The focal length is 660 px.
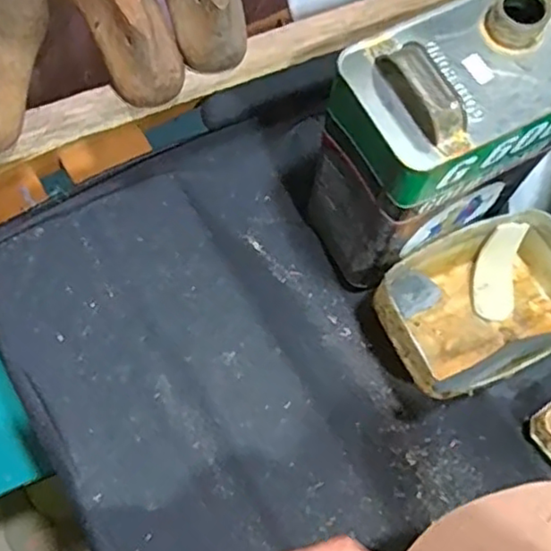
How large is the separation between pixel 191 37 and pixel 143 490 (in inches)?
14.51

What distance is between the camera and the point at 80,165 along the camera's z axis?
67.5 cm

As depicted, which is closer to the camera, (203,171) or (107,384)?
(107,384)

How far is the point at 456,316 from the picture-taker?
2.079ft

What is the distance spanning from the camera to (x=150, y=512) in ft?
1.804

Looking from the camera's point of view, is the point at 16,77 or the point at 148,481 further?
the point at 148,481

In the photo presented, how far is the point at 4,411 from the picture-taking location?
0.855 metres

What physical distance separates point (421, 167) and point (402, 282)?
8.23 inches

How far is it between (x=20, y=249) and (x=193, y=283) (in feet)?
0.556

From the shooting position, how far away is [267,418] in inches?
23.05

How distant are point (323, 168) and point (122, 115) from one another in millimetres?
171

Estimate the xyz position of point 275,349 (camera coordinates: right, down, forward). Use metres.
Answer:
(0.000, 0.068, 0.615)

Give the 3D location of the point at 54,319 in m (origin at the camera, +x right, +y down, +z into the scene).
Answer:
(-0.204, 0.041, 0.603)

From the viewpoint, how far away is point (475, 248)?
0.642 m

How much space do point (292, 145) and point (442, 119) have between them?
295 mm

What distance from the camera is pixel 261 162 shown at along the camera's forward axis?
0.695 m

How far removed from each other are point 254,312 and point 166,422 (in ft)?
0.422

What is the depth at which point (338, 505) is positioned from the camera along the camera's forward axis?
1.839 feet

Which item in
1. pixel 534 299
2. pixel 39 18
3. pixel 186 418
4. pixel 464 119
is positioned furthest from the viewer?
pixel 534 299

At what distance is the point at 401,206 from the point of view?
0.474m

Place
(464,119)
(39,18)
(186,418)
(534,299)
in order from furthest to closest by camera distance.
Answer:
(534,299), (186,418), (39,18), (464,119)

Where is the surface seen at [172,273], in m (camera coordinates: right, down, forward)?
(-0.100, -0.002, 0.633)

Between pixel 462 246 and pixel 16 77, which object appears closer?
pixel 16 77
